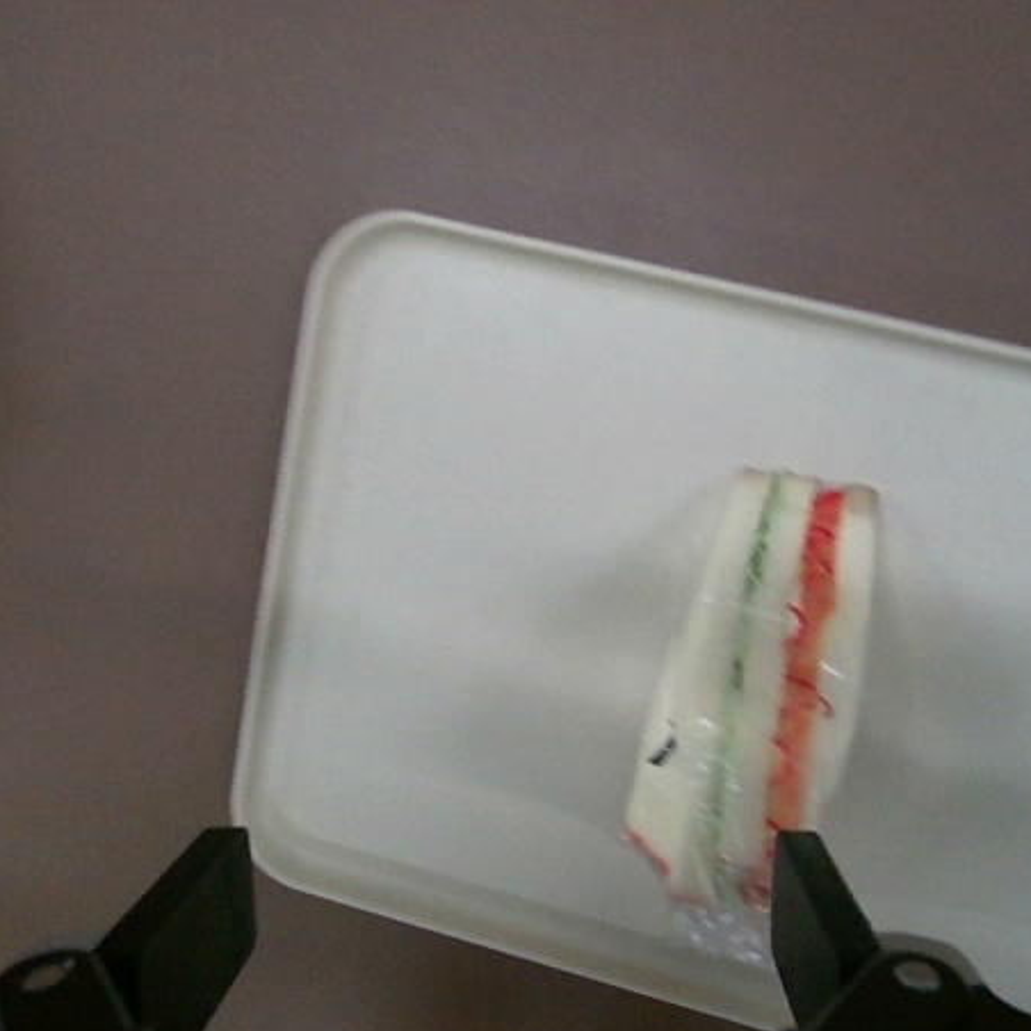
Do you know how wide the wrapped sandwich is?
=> around 6.7 cm
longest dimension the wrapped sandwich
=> around 15.9 cm
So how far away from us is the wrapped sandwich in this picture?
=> around 30.3 cm
